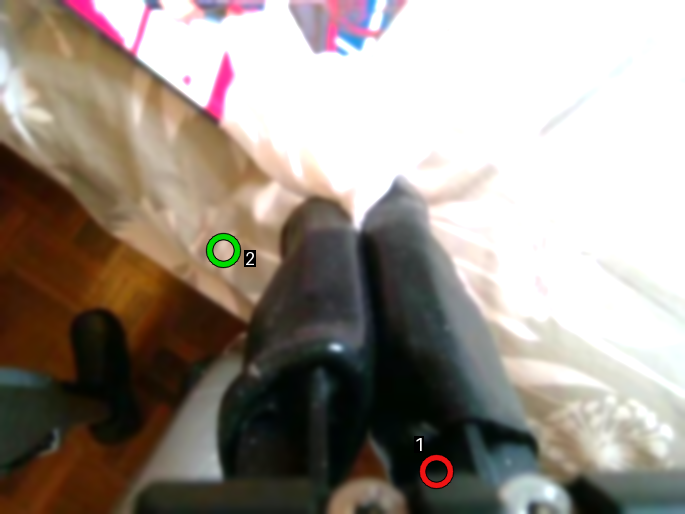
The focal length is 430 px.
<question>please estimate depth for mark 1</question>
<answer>6.5 cm</answer>
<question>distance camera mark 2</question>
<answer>27.1 cm</answer>
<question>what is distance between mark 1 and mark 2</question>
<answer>22.7 cm</answer>
